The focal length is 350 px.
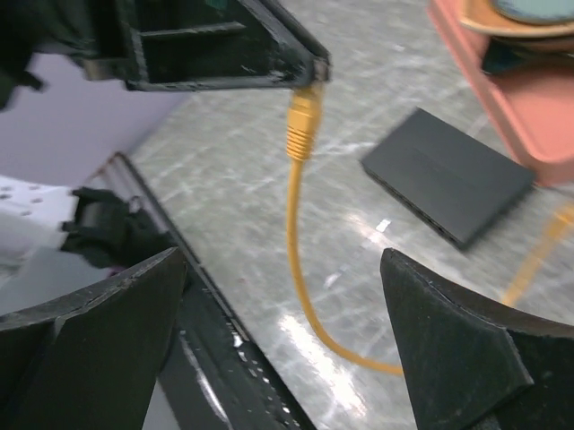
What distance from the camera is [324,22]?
24.80 inches

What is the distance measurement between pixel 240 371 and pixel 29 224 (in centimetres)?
29.1

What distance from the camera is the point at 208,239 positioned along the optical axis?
1.708 feet

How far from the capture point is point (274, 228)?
47.7 centimetres

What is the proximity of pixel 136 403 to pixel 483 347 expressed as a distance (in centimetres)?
9.7

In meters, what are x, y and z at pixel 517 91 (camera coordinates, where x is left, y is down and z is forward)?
(-0.253, -0.138, 0.396)

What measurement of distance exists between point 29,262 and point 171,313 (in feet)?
2.418

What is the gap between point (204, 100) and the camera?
2.236ft

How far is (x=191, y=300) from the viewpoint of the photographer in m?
0.481

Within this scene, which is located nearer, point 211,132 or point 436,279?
point 436,279

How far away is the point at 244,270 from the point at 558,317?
33.9cm

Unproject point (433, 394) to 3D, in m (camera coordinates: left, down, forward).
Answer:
(-0.037, 0.048, 0.093)

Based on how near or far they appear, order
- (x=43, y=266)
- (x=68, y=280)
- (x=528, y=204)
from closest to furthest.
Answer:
(x=528, y=204), (x=68, y=280), (x=43, y=266)

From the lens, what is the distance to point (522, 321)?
7.5 cm

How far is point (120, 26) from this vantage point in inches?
6.57

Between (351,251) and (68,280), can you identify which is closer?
(351,251)

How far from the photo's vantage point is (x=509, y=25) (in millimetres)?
373

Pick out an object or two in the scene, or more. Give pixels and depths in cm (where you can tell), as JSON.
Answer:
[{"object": "cable", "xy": [297, 270]}, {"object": "flat black switch", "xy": [447, 176], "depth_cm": 37.9}]
